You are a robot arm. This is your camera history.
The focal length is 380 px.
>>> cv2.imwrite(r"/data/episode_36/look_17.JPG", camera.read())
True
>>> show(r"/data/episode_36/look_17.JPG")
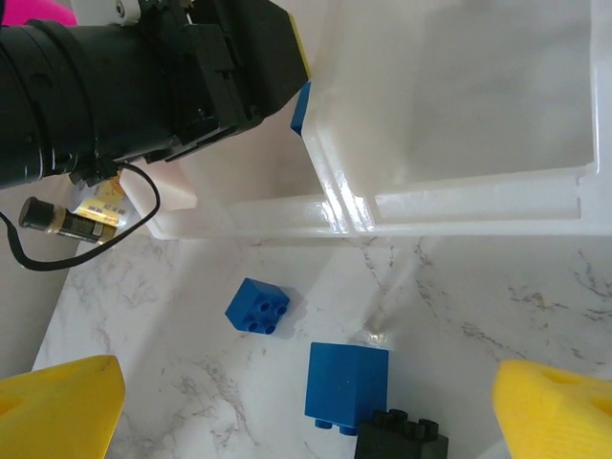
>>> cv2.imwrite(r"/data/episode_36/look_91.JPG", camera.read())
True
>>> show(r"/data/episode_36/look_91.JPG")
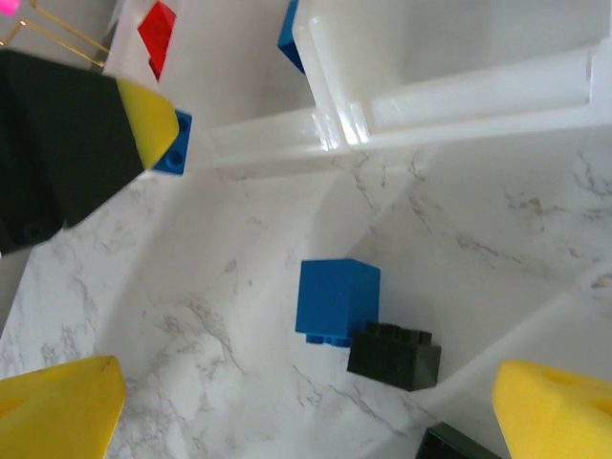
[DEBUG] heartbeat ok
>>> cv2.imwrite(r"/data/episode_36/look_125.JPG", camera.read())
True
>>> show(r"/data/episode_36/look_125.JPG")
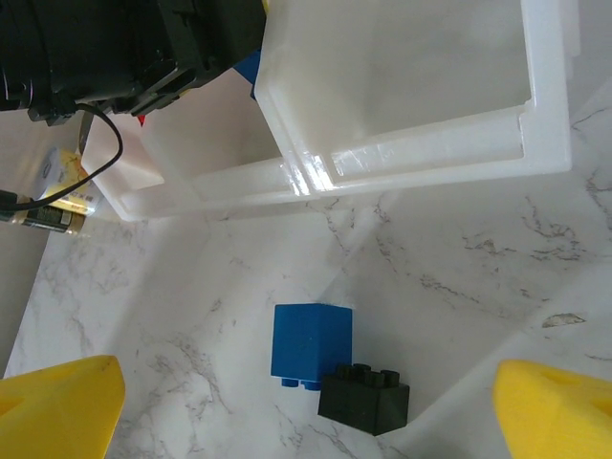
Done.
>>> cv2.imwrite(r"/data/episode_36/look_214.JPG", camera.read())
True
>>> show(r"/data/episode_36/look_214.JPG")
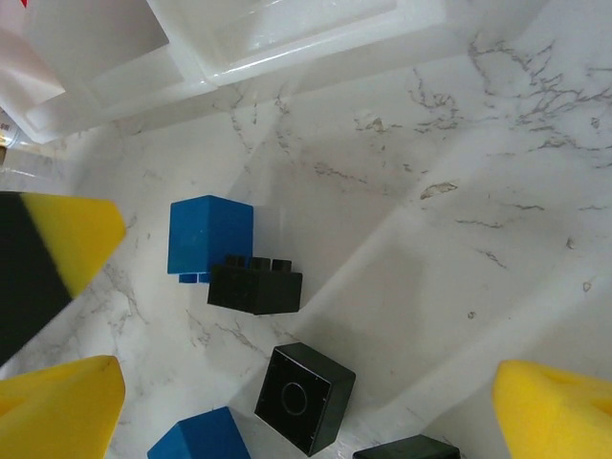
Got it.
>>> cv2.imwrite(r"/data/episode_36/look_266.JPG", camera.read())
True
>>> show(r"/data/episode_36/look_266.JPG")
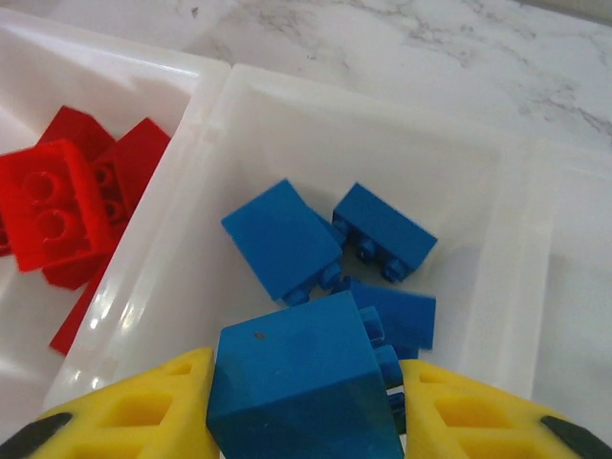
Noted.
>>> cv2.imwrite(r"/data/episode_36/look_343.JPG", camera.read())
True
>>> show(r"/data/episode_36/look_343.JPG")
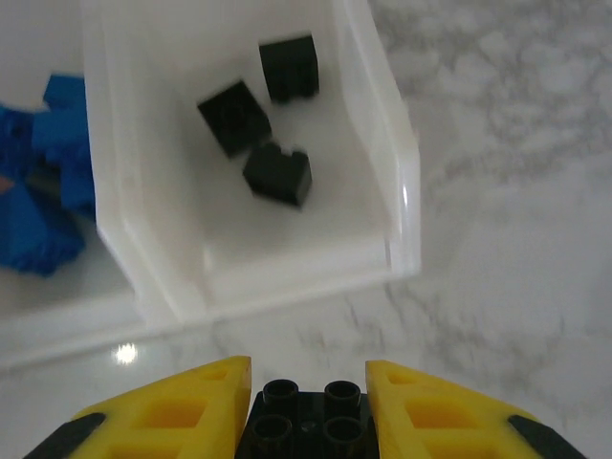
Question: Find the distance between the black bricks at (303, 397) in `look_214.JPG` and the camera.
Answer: around 15.0cm

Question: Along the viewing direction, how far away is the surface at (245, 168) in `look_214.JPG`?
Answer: around 21.7cm

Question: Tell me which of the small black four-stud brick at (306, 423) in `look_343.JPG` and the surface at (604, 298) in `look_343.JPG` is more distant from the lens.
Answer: the surface at (604, 298) in `look_343.JPG`

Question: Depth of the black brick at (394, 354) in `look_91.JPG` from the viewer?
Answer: around 15.9cm

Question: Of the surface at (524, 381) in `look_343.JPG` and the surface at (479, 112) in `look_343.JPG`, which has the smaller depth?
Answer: the surface at (524, 381) in `look_343.JPG`

